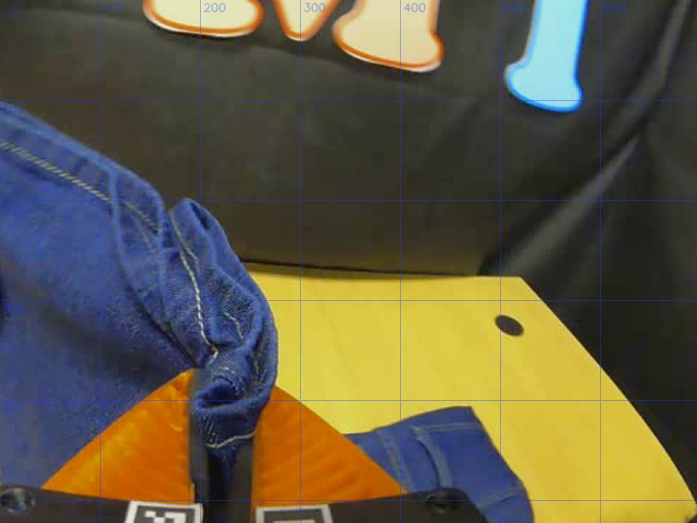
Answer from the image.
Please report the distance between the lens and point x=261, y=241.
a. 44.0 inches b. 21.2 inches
b.
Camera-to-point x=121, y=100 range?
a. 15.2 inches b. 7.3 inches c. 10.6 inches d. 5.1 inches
a.
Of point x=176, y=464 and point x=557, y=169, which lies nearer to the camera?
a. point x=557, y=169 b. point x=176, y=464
b.
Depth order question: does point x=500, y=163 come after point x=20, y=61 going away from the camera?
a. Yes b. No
a.
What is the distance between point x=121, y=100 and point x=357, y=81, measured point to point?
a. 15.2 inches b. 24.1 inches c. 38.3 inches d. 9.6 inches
d.
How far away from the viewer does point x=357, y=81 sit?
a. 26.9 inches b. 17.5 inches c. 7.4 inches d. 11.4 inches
b.
